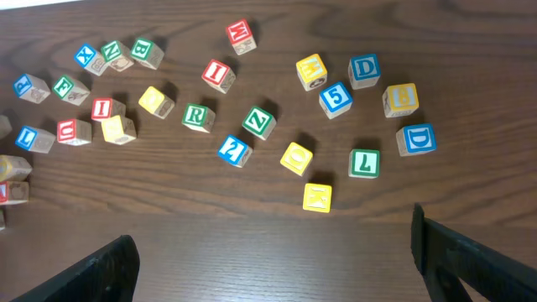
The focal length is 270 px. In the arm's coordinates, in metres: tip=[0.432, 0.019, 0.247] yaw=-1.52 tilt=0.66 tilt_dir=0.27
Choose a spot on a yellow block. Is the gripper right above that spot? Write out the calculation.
Yellow block: at (317, 192)
Where the gripper would land: (300, 220)
Error right in the image ≈ 0.022 m
Error up in the image ≈ 0.032 m
Image right, in the arm's axes = (cos(yaw), sin(yaw)) = (cos(-1.52), sin(-1.52)) = (0.051, -0.999)
Image up, in the arm's axes = (-sin(yaw), cos(yaw)) = (0.999, 0.051)
Move = error right · image right + error up · image up = 0.022 · (0.051, -0.999) + 0.032 · (0.999, 0.051) = (0.033, -0.020) m
New position = tip + move = (0.432, 0.019) + (0.033, -0.020) = (0.465, -0.001) m
Distance to move = √(0.033² + (-0.020)²) = 0.039 m
Lined up (within 0.02 m)? 0.039 ≥ 0.02, so no
